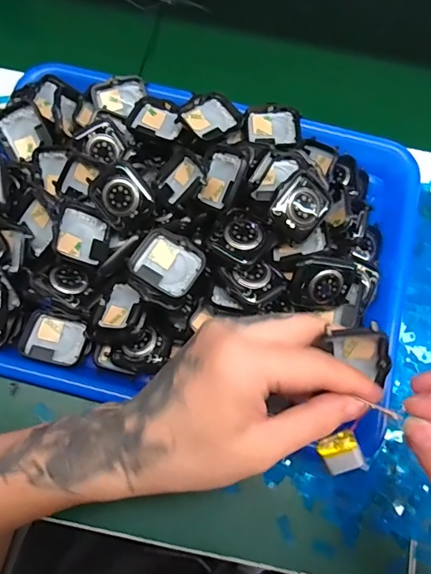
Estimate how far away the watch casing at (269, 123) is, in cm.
35.2
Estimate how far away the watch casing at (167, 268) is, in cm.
29.2
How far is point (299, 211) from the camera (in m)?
0.296
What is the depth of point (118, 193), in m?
0.303
